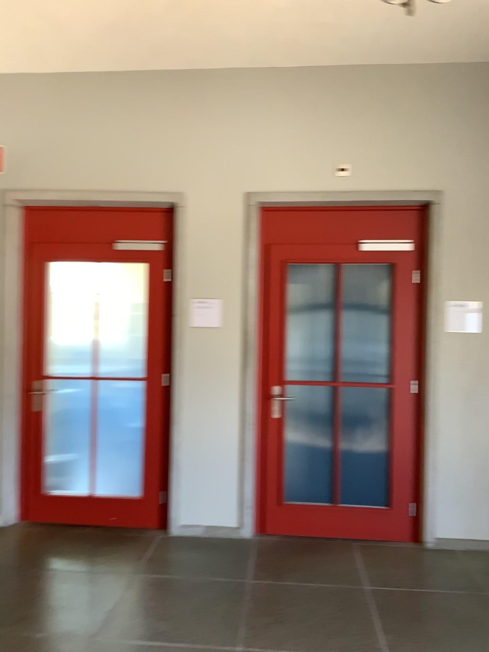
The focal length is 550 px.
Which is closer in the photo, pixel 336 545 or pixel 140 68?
pixel 336 545

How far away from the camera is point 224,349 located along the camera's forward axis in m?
3.94

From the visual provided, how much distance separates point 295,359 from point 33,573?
7.08 feet

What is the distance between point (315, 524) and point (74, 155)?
323 cm

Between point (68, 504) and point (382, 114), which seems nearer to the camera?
point (382, 114)

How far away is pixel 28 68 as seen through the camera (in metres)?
4.08

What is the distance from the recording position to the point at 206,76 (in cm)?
397

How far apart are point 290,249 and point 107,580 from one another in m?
2.46

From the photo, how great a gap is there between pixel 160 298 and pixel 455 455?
93.2 inches

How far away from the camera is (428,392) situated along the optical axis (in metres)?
3.82

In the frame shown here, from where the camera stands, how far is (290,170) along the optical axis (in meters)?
3.92

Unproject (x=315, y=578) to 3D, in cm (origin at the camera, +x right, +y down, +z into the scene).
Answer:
(43, 155, 326)

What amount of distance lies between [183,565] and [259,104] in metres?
3.17

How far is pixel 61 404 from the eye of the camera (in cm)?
412

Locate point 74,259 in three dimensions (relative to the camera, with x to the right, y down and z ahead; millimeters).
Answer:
(-1280, -446, 4117)

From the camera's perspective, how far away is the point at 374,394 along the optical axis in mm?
3875

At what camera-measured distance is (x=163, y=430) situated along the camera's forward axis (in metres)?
4.05

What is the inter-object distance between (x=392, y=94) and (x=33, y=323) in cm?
311

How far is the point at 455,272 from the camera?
375 centimetres

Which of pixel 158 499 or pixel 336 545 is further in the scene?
pixel 158 499

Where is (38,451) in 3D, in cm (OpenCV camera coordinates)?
(-155, 100, 412)
